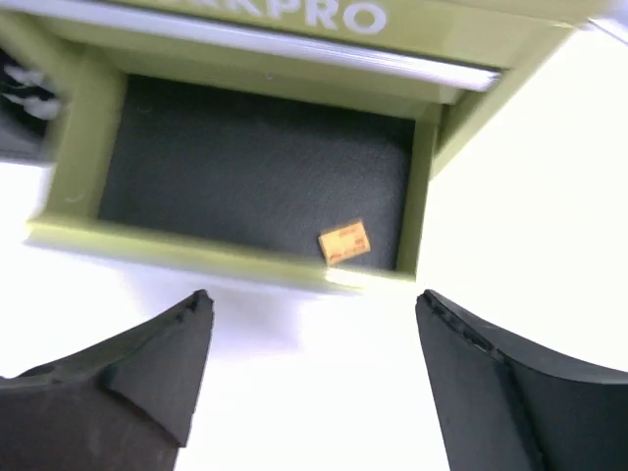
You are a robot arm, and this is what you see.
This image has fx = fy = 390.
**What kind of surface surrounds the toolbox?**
It is surrounded by a plain, bright white surface.

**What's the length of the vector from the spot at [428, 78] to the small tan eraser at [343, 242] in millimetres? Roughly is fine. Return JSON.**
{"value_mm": 127}

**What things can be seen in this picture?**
Green toolbox, open drawer, small tan block, two dark gripper fingers

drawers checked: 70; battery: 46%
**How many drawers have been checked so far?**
So far, 70 drawers have been checked.

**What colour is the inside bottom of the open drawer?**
The inside bottom of the drawer is black.

